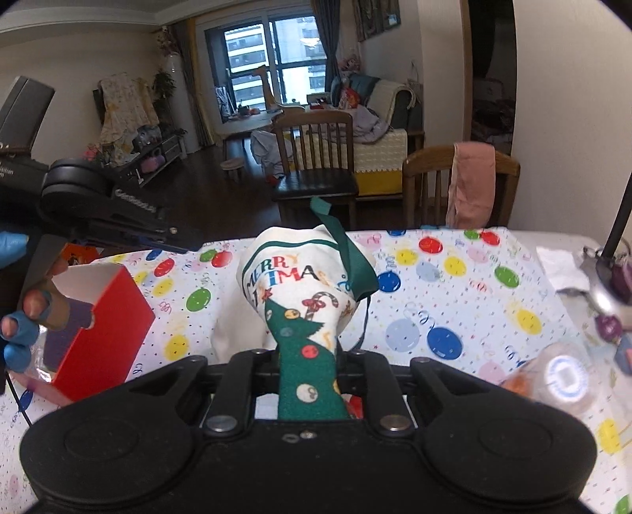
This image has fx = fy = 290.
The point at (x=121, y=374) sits thirty-three centimetres from the camera.
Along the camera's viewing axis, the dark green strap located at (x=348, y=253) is fifteen centimetres out.
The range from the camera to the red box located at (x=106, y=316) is thirty-two centimetres.
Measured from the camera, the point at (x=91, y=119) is two hundred twenty-eight centimetres away.
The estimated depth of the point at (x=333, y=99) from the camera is three hundred fifty-eight centimetres.
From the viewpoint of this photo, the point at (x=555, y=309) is thirty-three centimetres away.
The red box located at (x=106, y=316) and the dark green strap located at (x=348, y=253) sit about thirty-four centimetres from each other.
